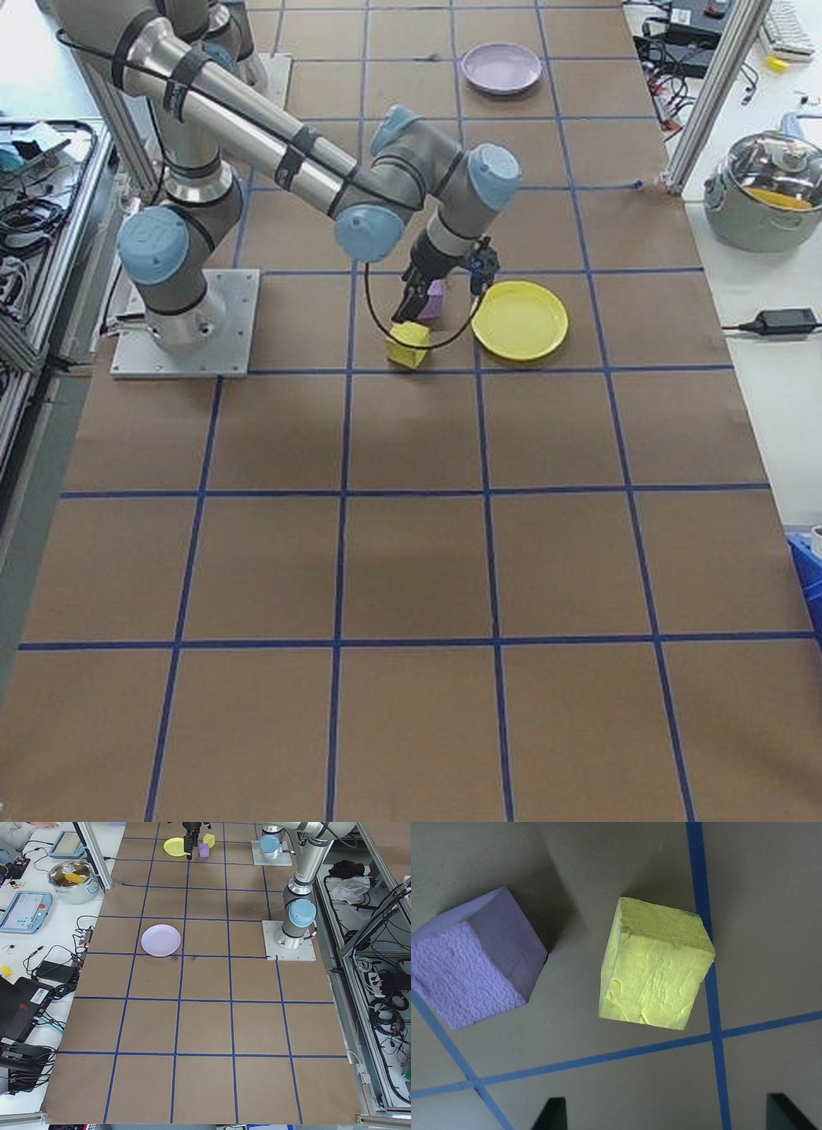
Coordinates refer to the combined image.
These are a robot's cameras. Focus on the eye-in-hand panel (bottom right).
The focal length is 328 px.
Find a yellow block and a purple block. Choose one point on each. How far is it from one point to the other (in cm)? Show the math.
Yellow block: pixel (655, 963), depth ≈ 18.9 cm
Purple block: pixel (474, 959), depth ≈ 18.0 cm
Offset in the image plane ≈ 10.0 cm
Depth offset = 18.9 − 18.0 = 0.9 cm
Distance = √(offset in the image plane² + depth offset²) = √(10.0² + 0.9²) = 10.0 cm
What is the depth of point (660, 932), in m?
0.190
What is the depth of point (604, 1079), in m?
0.329
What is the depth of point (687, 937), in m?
0.195
